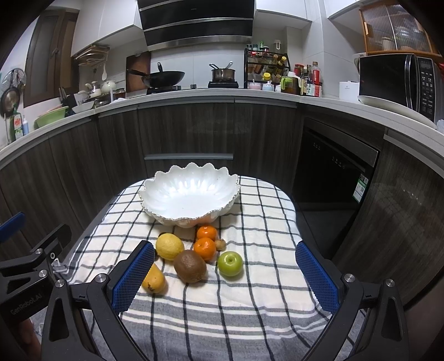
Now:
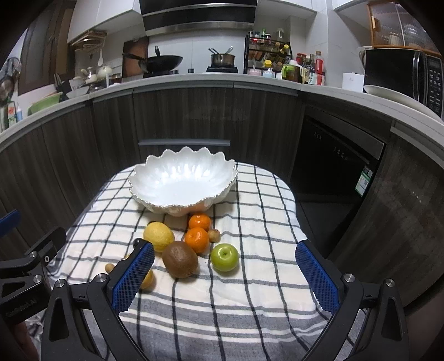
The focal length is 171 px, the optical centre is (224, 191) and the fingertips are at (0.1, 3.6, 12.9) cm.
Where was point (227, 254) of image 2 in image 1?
[232, 260]
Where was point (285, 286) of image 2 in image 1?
[286, 288]
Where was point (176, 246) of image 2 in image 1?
[187, 254]
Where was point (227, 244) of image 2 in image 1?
[232, 252]
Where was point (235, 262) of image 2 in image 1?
[240, 268]
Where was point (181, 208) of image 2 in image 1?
[190, 220]
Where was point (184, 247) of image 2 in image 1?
[194, 255]
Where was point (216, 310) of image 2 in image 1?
[223, 311]
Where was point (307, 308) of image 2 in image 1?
[306, 307]
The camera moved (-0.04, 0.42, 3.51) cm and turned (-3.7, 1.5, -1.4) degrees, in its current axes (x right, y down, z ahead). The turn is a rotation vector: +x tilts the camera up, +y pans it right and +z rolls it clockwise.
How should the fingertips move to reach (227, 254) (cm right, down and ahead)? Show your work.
Same point in image 1: (232, 260)
Lens distortion: small
Without the rotation = (232, 260) rotated by (3.7, -1.5, 1.4) degrees = (226, 248)
Parallax in y = 248 - 254 = -6 px, too small to triangulate
Estimated depth: about 26.3 cm
Right of the camera: about 0.3 cm
Down from the camera: about 10.2 cm
From the fingertips = (right, down, depth) - fingertips = (0.3, 10.2, 26.3) - (0.1, 3.6, 12.9) = (0.2, 6.6, 13.4) cm
Between the fingers? no
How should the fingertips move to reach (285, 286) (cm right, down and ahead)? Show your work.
Same point in image 1: (286, 288)
Lens distortion: too large to triangulate
Estimated depth: about 24.9 cm
Right of the camera: about 10.5 cm
Down from the camera: about 16.4 cm
From the fingertips = (right, down, depth) - fingertips = (10.5, 16.4, 24.9) - (0.1, 3.6, 12.9) = (10.4, 12.8, 12.0) cm
Between the fingers? no
